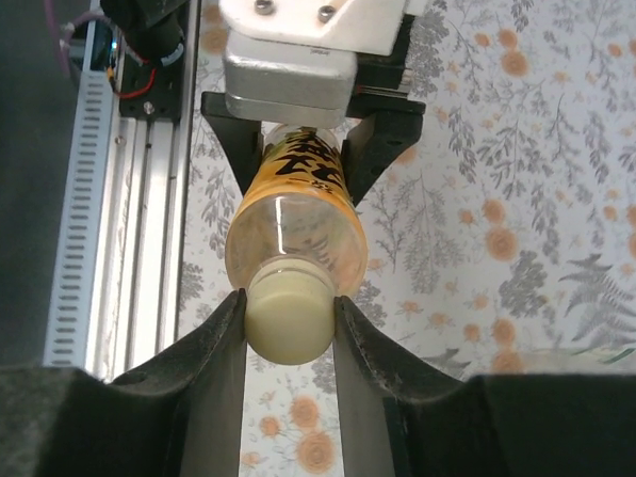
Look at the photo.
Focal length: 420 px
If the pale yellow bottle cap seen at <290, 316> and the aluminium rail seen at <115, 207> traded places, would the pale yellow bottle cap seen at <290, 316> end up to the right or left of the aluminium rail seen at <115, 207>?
left
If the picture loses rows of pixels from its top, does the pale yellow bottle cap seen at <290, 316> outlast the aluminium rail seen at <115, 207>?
yes
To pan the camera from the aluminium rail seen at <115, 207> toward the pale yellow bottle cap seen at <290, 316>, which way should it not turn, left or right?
left
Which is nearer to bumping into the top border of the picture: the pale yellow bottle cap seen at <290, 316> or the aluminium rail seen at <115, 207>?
the aluminium rail
